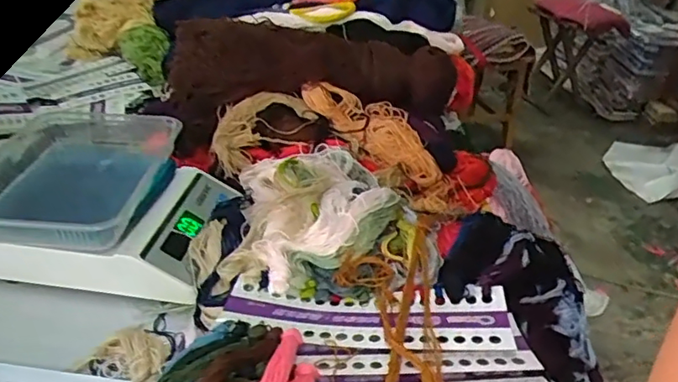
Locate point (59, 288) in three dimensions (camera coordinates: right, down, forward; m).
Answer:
(-0.283, 0.099, 0.591)

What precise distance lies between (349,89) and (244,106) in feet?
0.462

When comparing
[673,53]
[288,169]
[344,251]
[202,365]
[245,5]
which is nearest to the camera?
[202,365]

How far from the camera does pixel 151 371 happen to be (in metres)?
0.494

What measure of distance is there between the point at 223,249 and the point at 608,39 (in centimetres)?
247.8

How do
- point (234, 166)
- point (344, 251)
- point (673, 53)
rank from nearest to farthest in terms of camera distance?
point (344, 251) → point (234, 166) → point (673, 53)

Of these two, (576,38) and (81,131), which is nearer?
(81,131)

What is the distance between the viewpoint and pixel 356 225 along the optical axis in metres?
0.579

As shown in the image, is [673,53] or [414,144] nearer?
[414,144]

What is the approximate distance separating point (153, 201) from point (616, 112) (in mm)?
2328

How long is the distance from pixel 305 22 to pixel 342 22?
2.17 inches

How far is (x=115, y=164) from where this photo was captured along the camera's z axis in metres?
0.677

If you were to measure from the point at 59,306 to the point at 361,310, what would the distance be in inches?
12.07

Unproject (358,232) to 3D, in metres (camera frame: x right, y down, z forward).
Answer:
(0.019, 0.041, 0.574)

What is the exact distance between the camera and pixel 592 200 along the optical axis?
1.980m

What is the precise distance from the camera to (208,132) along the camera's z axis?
2.581 ft

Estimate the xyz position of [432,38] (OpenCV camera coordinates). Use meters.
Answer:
(0.141, -0.232, 0.891)

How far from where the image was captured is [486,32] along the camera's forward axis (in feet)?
6.326

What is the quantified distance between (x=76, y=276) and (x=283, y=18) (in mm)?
473

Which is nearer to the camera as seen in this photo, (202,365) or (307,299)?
(202,365)

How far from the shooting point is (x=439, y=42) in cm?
91.0

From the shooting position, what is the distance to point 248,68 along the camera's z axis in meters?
0.751

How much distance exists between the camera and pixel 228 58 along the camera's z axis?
29.56 inches
